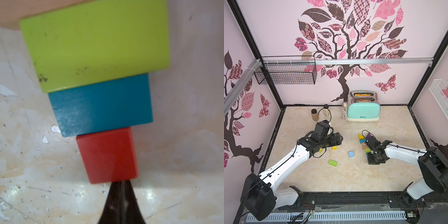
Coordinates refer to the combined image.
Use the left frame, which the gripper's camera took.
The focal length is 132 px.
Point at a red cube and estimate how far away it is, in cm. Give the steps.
Pixel: (108, 155)
Opposite edges: (82, 161), (134, 152)
Size in the image = √((134 - 82)² + (161 - 152)²) = 53 px
Physical size ≈ 3.0 cm
Distance from the camera = focal length · physical size / size in the image = 132 · 3.0 / 53 = 7.5 cm
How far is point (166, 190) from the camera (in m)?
0.10
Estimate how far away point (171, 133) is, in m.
0.09
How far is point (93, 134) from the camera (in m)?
0.07
